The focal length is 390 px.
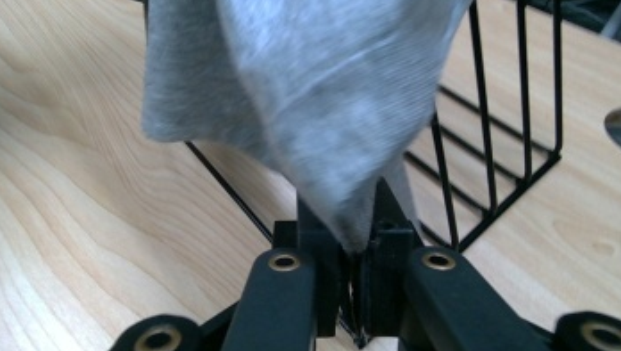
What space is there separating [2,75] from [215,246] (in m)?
0.226

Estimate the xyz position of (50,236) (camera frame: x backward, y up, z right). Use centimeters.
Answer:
(-19.8, -3.2, -13.5)

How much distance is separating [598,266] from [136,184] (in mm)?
242

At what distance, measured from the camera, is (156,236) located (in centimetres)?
19.8

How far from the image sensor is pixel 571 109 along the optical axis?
10.02 inches

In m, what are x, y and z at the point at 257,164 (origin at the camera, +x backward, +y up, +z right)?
(-0.228, 0.006, -0.031)

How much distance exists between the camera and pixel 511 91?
267 mm

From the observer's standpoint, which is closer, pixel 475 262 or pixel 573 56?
pixel 475 262

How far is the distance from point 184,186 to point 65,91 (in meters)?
0.131

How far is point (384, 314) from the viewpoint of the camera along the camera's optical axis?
80mm

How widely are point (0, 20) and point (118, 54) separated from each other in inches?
5.07

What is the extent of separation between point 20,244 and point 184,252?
8.6cm

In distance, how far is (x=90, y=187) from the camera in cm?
21.7

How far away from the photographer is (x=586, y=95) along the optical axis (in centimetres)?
26.3

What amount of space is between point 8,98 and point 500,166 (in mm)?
326

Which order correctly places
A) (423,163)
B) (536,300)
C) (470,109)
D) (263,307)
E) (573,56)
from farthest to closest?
(573,56)
(470,109)
(423,163)
(536,300)
(263,307)

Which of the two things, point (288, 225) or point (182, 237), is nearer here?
point (288, 225)

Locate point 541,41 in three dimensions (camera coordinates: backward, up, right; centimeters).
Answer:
(-30.1, 10.4, 17.9)

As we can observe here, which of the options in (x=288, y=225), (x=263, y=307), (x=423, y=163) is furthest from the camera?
(x=423, y=163)

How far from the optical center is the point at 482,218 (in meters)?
0.204

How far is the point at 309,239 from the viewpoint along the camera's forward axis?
0.078 meters

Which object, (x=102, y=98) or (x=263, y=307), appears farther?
(x=102, y=98)

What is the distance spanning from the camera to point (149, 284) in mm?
182
